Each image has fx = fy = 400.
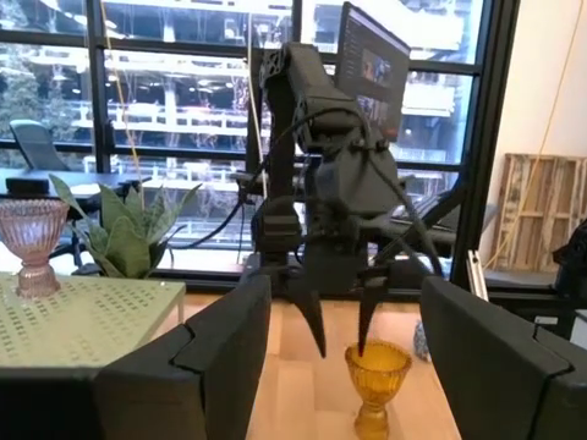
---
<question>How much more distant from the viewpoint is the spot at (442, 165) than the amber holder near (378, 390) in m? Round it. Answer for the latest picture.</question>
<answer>2.9 m</answer>
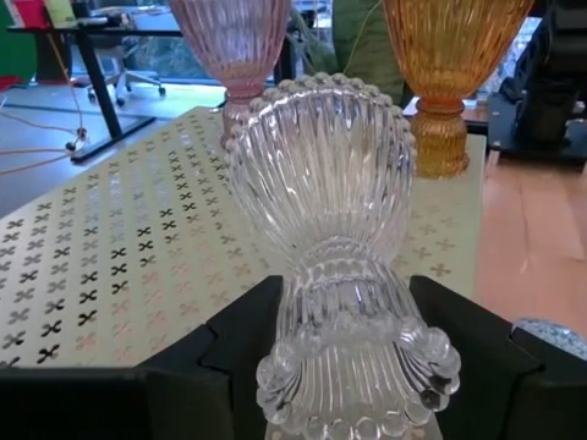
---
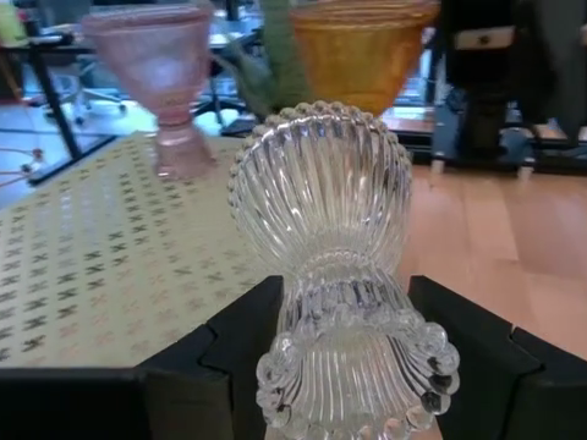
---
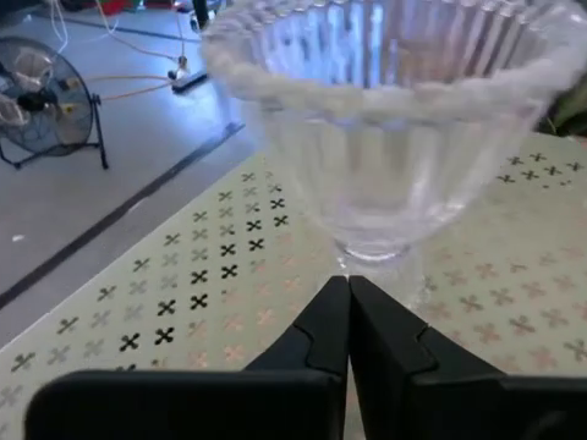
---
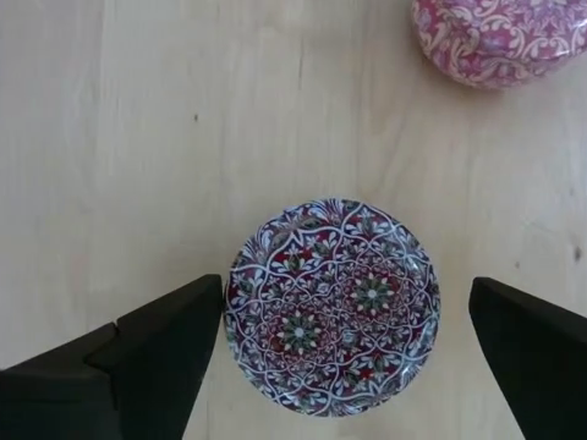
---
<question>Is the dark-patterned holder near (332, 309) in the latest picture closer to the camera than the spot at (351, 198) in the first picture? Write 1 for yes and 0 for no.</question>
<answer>1</answer>
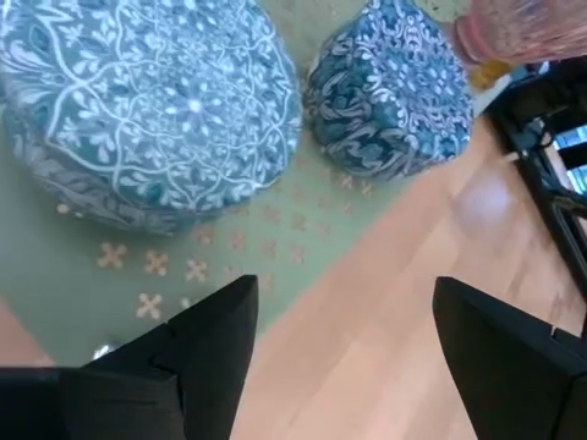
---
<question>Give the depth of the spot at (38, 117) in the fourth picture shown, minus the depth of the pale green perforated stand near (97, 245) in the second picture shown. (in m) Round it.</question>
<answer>1.8 m</answer>
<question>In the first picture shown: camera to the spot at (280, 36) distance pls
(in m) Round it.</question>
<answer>3.1 m</answer>
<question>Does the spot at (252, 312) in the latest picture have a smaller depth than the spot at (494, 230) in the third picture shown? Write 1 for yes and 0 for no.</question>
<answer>1</answer>
